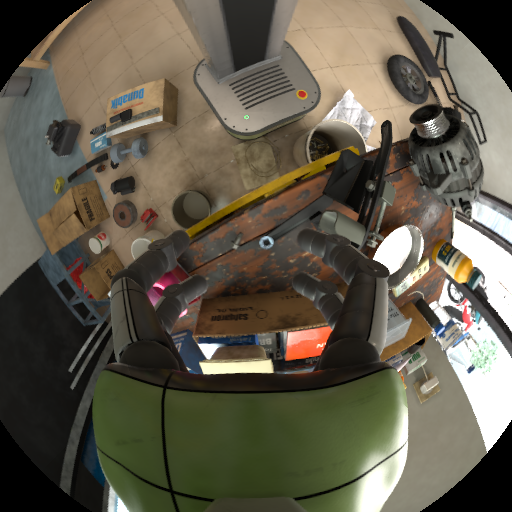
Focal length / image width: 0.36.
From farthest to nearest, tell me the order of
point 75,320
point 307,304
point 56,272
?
point 75,320, point 56,272, point 307,304

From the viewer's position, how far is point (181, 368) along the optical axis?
70 mm

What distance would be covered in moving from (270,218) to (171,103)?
908 millimetres

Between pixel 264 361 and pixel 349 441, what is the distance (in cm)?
23.2

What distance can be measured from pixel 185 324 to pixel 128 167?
103.7cm

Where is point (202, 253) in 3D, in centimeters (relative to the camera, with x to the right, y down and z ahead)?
(-9.4, -0.4, 31.3)

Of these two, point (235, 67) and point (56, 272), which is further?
point (56, 272)

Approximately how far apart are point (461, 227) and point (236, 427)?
2.54 metres

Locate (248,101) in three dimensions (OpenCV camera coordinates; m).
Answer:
(-0.030, -0.610, 0.543)

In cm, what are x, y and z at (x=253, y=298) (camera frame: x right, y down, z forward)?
(-0.5, 8.3, 35.0)

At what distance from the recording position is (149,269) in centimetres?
8.2

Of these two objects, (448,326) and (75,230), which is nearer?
(448,326)

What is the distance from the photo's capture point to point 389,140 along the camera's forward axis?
0.18 meters

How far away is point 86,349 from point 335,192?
2.38 metres

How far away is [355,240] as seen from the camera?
8.19 inches

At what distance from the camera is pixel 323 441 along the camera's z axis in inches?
0.67

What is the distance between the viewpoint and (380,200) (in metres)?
0.21

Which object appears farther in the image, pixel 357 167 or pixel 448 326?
pixel 448 326

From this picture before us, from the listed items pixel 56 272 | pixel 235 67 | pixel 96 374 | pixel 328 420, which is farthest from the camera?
pixel 96 374

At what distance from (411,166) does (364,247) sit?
0.18m

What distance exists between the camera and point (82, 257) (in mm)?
1060

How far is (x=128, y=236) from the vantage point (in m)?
1.08

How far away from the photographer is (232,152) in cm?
86.4
